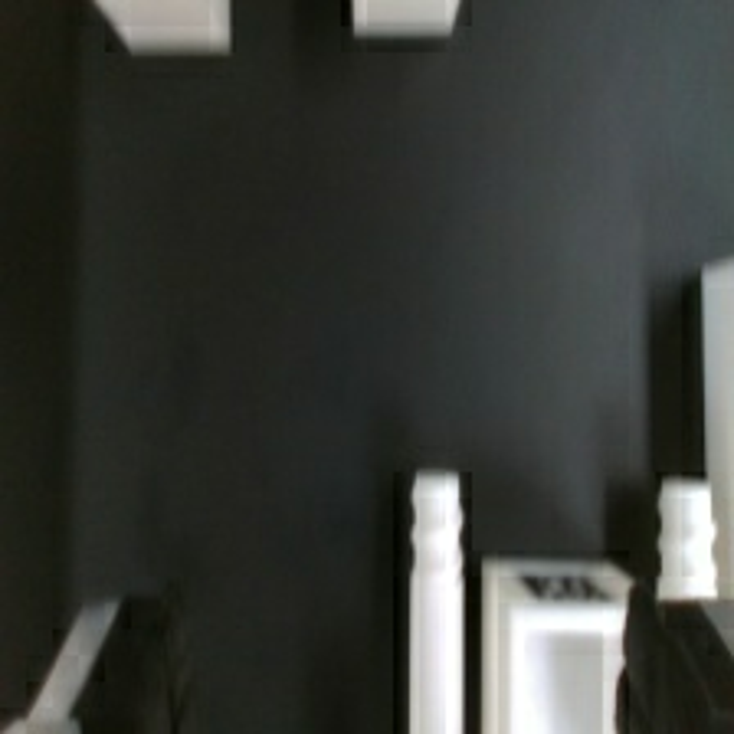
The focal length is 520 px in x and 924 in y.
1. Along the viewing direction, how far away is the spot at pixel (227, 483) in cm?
Along the camera's viewing axis, the spot at pixel (227, 483) is 15.8 cm out.
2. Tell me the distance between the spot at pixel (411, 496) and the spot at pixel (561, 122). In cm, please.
The actual distance between the spot at pixel (411, 496) and the spot at pixel (561, 122) is close to 8.2 cm.
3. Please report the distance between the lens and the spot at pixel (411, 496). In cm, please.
From the lens, the spot at pixel (411, 496) is about 15.8 cm away.
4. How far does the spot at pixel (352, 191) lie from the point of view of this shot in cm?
The spot at pixel (352, 191) has a depth from the camera of 16.3 cm.
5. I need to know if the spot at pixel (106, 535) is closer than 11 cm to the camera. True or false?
False.
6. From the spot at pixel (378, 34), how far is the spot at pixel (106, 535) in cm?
In the real scene, the spot at pixel (378, 34) and the spot at pixel (106, 535) are separated by 11.9 cm, point to point.
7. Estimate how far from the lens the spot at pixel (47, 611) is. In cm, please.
From where the picture was taken, the spot at pixel (47, 611) is about 15.4 cm away.
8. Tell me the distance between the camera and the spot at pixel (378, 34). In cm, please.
The depth at the spot at pixel (378, 34) is 16.2 cm.
